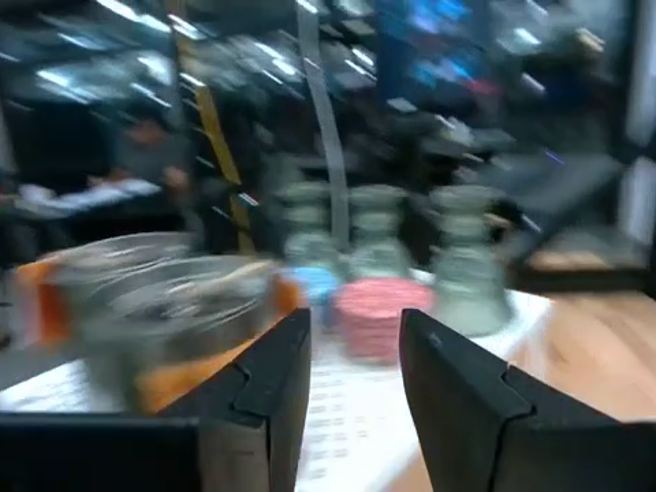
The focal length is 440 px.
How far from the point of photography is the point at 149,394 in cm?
19.4

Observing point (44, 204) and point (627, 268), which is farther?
point (44, 204)

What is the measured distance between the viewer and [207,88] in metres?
2.057

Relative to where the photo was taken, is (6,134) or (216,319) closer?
(216,319)

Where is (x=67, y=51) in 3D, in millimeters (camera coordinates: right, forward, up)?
(-1312, 2172, 981)

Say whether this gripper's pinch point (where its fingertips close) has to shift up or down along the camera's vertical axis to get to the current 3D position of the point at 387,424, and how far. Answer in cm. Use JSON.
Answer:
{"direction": "down", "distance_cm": 7.1}

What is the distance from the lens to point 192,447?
0.113 ft

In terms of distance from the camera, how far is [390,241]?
352 mm

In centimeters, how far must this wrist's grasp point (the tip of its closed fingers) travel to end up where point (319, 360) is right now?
19.0

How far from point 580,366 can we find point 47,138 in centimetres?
267.4

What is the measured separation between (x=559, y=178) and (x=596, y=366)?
69.1cm

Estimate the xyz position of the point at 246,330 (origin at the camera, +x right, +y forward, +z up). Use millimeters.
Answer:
(-35, 188, -36)

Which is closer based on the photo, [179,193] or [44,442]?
[44,442]

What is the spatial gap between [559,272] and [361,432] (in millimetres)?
614

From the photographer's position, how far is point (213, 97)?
2062 millimetres

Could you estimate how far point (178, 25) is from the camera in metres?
2.001

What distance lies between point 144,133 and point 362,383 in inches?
88.91

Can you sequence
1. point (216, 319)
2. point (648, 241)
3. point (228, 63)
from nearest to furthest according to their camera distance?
1. point (216, 319)
2. point (648, 241)
3. point (228, 63)

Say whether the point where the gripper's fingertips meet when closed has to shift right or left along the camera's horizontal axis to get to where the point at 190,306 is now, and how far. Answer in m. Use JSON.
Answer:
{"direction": "left", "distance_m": 0.066}

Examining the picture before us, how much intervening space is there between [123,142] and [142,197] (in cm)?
29.2

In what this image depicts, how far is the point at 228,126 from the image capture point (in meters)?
2.088

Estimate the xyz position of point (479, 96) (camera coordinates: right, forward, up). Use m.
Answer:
(0.458, 1.363, 0.455)

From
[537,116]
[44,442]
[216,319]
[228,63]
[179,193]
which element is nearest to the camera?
[44,442]

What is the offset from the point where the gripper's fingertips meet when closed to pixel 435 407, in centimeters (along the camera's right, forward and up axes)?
(1.4, -2.8, -1.0)

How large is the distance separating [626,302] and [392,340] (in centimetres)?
54.8

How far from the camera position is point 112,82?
216.2 centimetres

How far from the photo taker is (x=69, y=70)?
219.8 cm
